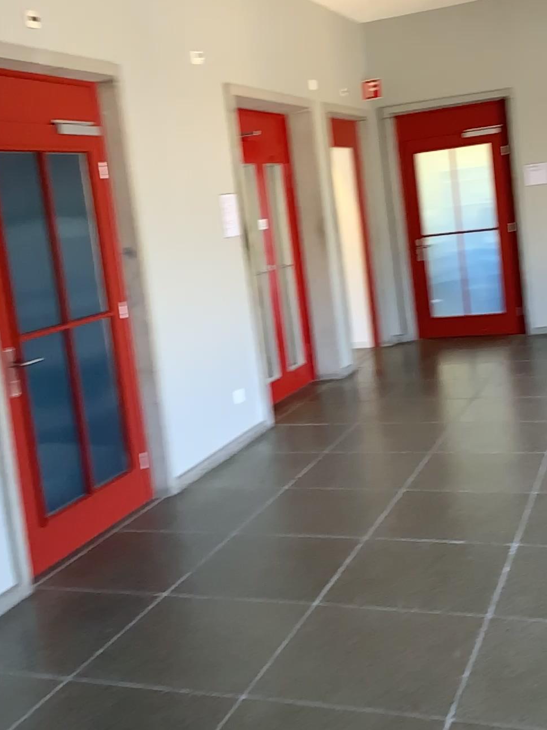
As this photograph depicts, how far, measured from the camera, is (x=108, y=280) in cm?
492

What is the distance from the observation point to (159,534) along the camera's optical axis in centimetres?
461

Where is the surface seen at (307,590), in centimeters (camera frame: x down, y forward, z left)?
(91, 377, -14)

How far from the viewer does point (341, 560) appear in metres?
4.01

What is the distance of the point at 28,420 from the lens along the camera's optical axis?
167 inches

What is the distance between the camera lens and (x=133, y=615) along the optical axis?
3.73 metres

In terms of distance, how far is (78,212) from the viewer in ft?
15.5

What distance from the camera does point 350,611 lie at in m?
3.53

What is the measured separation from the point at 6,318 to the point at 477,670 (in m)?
2.44

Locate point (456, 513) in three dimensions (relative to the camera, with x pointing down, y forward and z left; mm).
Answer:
(706, 4376, -874)

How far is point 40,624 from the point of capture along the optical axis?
147 inches

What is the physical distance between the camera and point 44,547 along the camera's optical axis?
430cm

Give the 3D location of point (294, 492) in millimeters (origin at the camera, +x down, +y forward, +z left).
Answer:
(685, 4989, -118)
